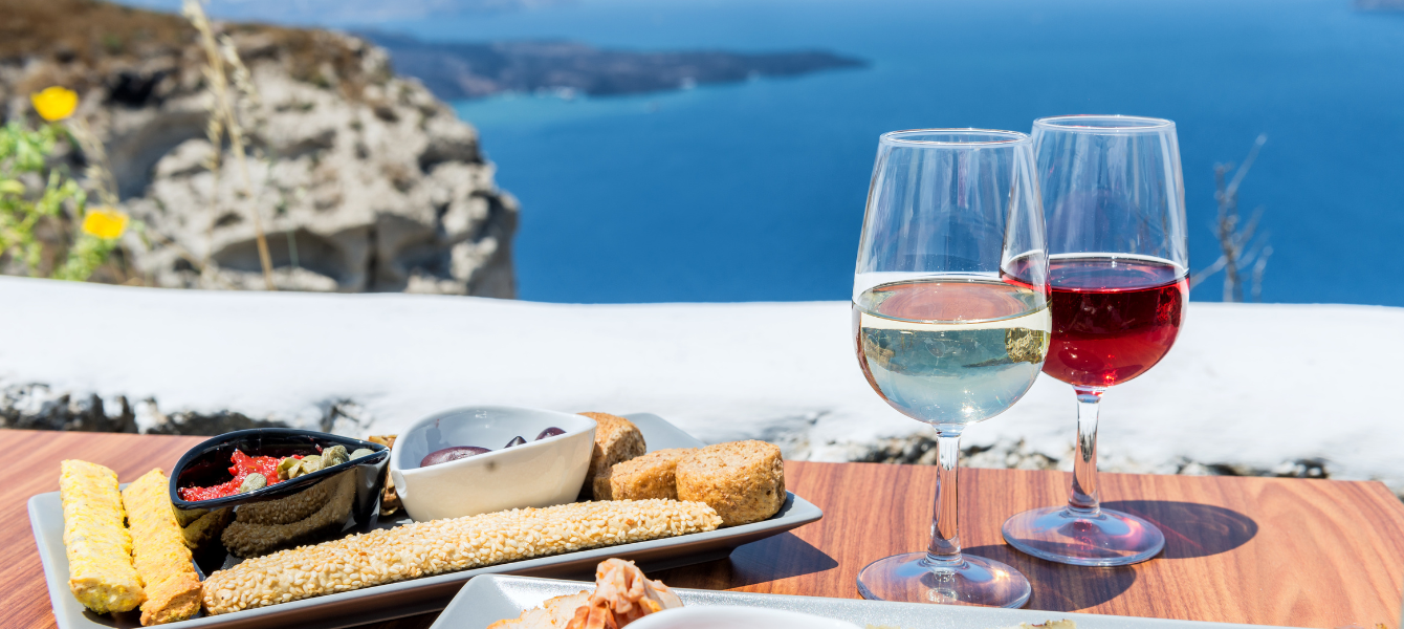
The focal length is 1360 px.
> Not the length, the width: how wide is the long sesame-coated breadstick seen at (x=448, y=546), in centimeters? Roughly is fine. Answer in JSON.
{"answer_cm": 2}
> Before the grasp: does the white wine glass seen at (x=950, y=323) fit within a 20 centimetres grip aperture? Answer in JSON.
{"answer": true}
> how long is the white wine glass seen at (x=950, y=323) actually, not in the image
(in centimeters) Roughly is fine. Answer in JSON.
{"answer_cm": 16}
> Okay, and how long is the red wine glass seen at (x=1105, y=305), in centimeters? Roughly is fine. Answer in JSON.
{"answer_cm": 17}
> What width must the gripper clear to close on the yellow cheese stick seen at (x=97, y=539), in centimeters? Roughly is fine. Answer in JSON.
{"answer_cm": 2}
